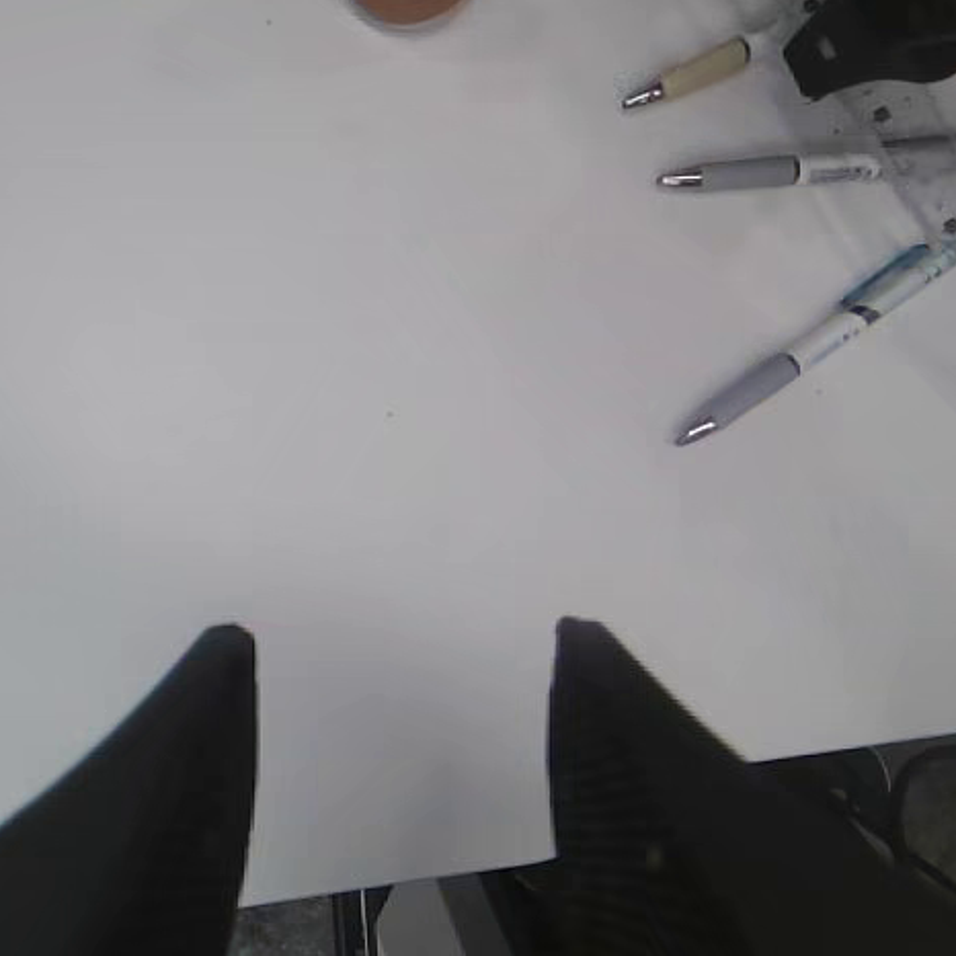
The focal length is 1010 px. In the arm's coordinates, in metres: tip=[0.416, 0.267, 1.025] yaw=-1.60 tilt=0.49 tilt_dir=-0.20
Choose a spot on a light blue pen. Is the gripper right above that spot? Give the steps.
Light blue pen: pixel (924, 263)
Spot straight below the gripper: (331, 592)
Error right in the picture: about 0.233 m
Error up in the picture: about 0.130 m
Picture right, in the arm's axes = (cos(yaw), sin(yaw)) = (cos(-1.60), sin(-1.60)) = (-0.029, -1.000)
Picture up, in the arm's axes = (-sin(yaw), cos(yaw)) = (1.000, -0.029)
Move = error right * picture right + error up * picture up = 0.233 * (-0.029, -1.000) + 0.130 * (1.000, -0.029) = (0.123, -0.237) m
Goal = tip + move = (0.416, 0.267) + (0.123, -0.237) = (0.539, 0.030) m
Distance to move = sqrt(0.123^2 + (-0.237)^2) = 0.267 m
Lined up (within 0.02 m)? 0.267 >= 0.02, so no
